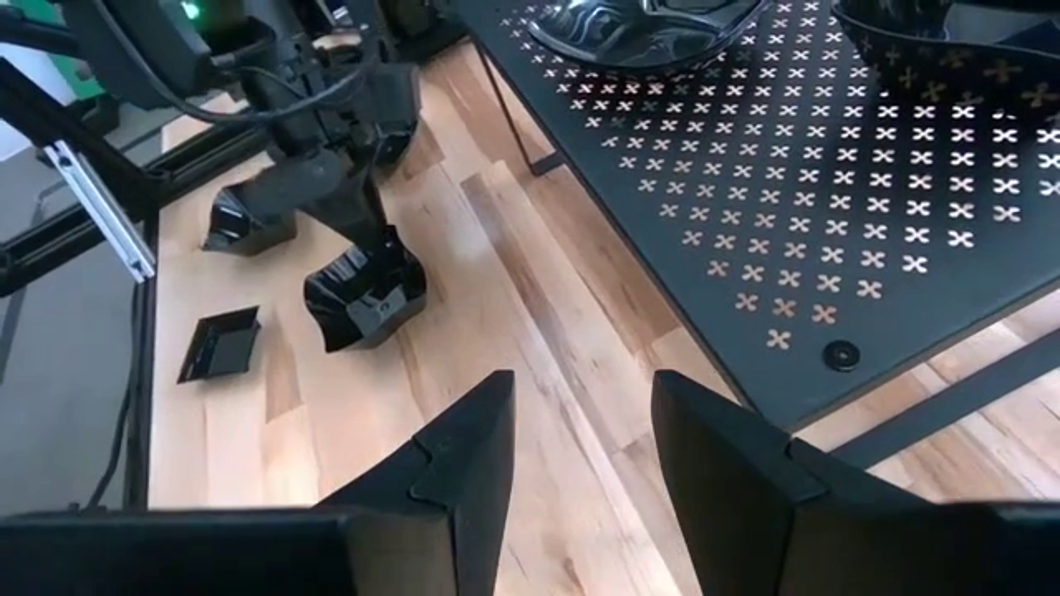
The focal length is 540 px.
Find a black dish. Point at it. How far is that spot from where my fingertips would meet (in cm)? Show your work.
Where the fingertips would meet: pixel (592, 389), depth ≈ 10.9 cm
Black dish: pixel (635, 38), depth ≈ 23.3 cm
Ahead = object depth - fingertip depth = 23.3 - 10.9 = 12.4 cm
Right of the fingertips ≈ 3.1 cm
Down from the fingertips ≈ -13.2 cm
Total distance = √(ahead² + right² + down²) = √(12.4² + 3.1² + (-13.2)²) = 18.4 cm
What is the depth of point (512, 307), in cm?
39.0
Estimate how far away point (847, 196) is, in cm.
18.2
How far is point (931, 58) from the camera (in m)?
0.17
